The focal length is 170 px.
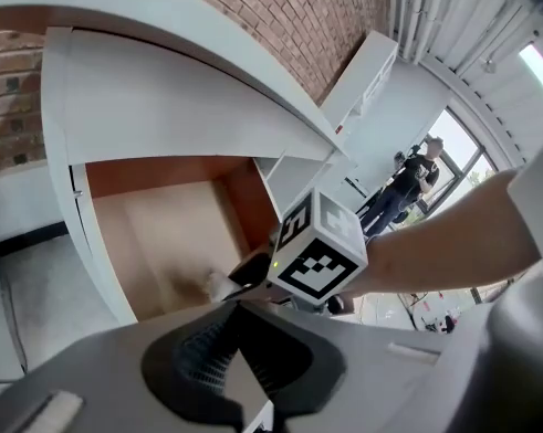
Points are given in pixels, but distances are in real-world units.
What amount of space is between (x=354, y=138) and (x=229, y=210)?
286.7 cm

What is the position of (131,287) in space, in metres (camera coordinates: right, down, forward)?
(-0.179, 0.095, 0.159)

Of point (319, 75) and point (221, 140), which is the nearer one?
point (221, 140)

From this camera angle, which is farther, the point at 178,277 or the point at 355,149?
the point at 355,149

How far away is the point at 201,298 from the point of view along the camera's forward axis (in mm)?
241

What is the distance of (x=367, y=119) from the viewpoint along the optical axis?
2317 mm

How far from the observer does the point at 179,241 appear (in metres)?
0.241

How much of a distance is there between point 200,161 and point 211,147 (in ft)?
0.324

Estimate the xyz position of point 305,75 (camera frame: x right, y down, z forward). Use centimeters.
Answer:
(29.0, -101.5, 102.6)

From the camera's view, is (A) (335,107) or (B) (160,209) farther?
(A) (335,107)

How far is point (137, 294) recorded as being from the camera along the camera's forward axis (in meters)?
0.164

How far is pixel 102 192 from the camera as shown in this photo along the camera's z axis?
148 mm

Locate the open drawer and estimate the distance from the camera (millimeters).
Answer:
(165,239), 221 millimeters

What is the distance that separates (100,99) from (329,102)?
1.772 meters

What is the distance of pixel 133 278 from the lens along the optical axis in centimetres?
16.5

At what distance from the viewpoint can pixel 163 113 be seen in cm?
8.9

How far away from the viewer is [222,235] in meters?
0.322

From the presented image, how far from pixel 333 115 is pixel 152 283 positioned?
176.7cm
